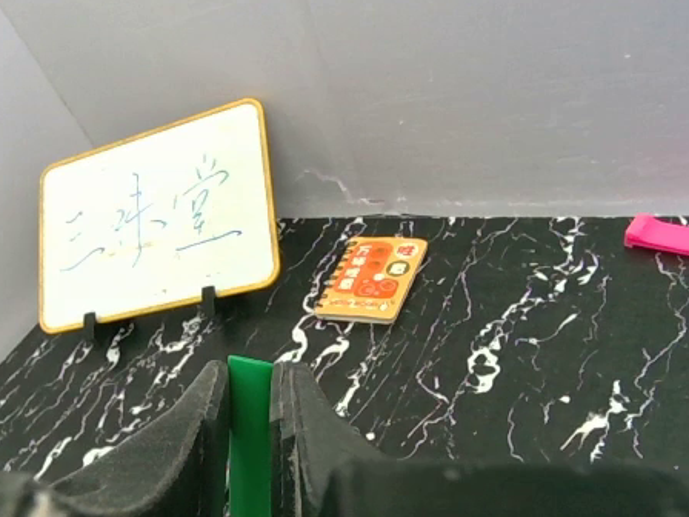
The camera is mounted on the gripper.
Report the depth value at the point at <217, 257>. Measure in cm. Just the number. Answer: 60.7
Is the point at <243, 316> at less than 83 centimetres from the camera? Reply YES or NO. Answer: YES.
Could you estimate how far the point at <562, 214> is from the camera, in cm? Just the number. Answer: 56.0
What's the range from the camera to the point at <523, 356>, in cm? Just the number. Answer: 45.3
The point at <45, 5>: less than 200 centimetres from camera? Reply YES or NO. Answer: YES.
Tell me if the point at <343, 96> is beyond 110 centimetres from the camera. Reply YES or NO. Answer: NO.
